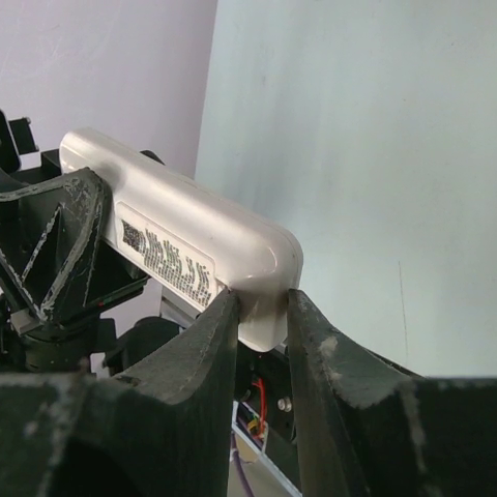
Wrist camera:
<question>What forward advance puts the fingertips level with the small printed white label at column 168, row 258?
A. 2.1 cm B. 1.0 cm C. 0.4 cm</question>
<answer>A</answer>
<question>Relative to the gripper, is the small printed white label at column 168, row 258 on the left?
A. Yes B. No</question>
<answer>A</answer>
